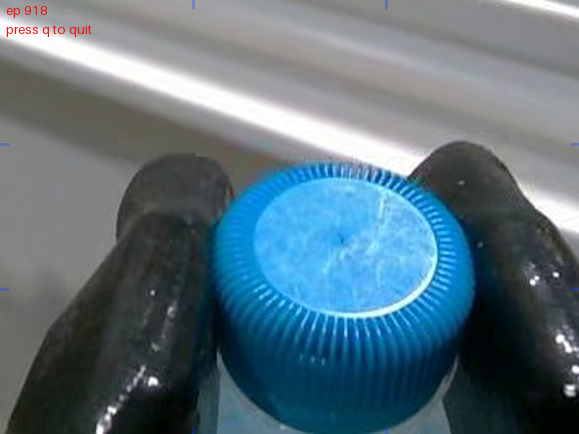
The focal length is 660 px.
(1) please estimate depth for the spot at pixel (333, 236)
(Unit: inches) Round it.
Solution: 3 inches
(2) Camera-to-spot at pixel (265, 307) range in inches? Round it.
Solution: 3 inches
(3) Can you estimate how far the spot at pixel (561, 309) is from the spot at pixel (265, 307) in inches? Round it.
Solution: 1 inch
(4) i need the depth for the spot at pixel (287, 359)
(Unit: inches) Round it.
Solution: 3 inches
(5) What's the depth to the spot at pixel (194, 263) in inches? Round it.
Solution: 3 inches
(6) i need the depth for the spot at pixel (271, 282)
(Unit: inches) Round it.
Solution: 3 inches
